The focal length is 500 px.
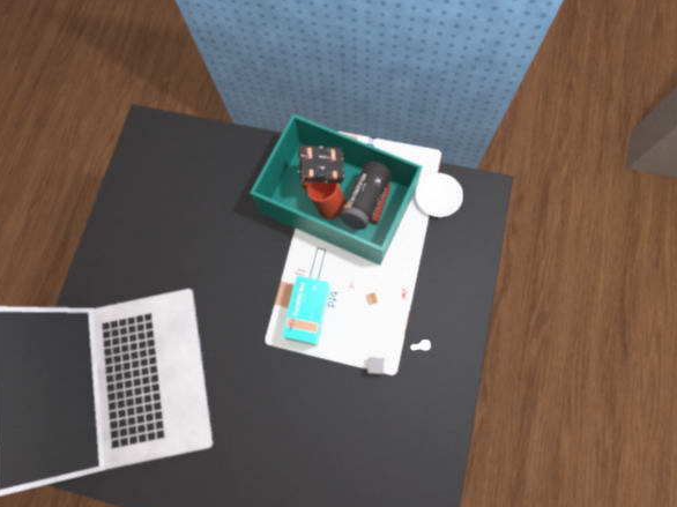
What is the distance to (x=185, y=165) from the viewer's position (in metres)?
1.20

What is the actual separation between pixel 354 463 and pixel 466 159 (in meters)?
1.23

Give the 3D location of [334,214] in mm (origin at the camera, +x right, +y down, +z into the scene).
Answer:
(-9, -86, 1107)

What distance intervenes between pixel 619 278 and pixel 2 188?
2.55 meters

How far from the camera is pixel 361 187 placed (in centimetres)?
104.7

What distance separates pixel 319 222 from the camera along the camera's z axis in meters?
1.02

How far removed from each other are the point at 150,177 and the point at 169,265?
0.742ft

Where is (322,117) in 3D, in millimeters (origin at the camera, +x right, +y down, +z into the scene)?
(-56, -486, 1800)

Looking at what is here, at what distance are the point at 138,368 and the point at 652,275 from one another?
6.018 feet

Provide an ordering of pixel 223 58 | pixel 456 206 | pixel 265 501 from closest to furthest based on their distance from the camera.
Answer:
pixel 265 501, pixel 456 206, pixel 223 58

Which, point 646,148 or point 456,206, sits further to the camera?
point 646,148

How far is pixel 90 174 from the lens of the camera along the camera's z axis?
2143mm

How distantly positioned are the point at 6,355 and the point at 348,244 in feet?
2.27

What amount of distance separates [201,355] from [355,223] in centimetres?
43.3

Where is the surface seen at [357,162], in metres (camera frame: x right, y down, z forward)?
(0.043, -0.208, 1.150)

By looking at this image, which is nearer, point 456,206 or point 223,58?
point 456,206

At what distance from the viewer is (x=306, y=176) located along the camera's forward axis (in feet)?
3.37

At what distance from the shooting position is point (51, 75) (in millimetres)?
2287

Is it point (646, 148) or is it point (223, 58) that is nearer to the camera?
point (223, 58)

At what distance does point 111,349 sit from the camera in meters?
1.08

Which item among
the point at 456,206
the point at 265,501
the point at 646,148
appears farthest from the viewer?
the point at 646,148

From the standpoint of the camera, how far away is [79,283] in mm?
1132

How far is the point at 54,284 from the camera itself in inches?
79.43
